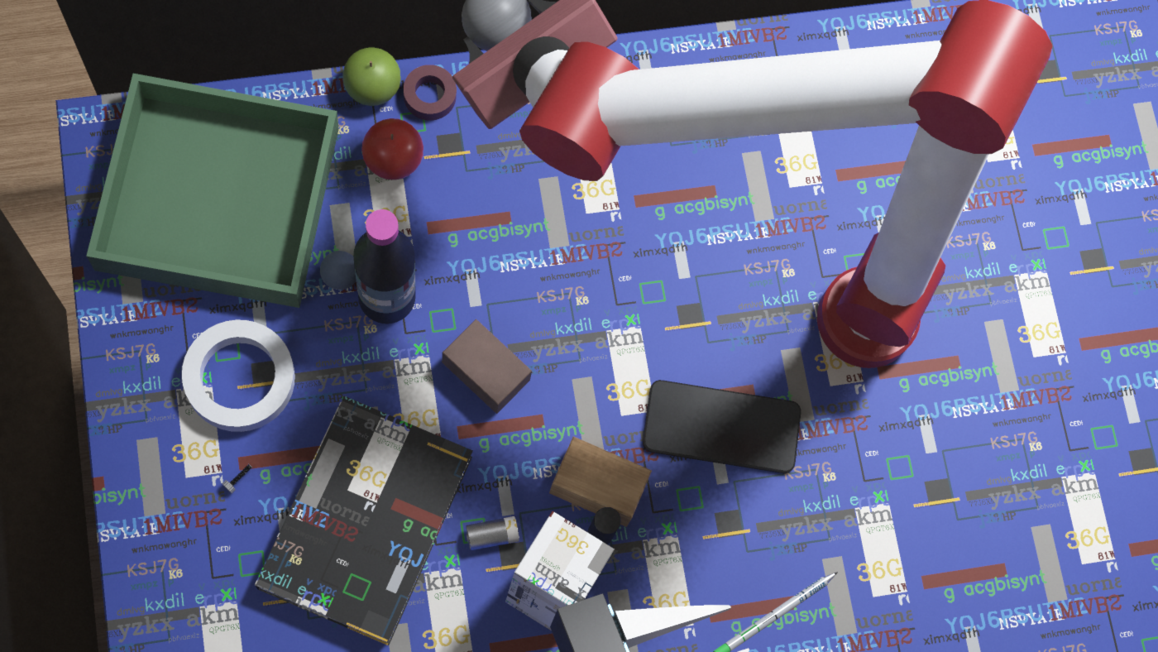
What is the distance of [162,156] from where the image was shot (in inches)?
78.23

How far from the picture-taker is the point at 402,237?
181.4 cm

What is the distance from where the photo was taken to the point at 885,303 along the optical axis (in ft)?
6.046

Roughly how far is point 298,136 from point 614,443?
1.550 ft

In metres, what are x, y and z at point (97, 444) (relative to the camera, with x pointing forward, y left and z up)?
(1.900, 0.489, -0.121)

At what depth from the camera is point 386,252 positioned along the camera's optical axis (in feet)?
5.839

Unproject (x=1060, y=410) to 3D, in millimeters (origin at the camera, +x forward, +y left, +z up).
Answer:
(1991, -512, -90)

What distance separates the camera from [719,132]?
1.520 m

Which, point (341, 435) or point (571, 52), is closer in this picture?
point (571, 52)

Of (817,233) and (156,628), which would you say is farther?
(817,233)

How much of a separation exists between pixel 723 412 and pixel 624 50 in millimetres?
423

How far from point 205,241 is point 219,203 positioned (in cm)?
4.4

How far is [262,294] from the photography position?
1930 millimetres

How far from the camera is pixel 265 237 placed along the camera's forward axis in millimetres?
1972

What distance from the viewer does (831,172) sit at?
80.52 inches

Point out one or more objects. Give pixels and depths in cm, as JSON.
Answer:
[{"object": "pen", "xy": [775, 614], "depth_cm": 161.0}, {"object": "book", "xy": [365, 520], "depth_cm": 186.9}]

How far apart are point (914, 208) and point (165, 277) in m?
0.781

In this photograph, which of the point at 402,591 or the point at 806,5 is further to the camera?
the point at 806,5
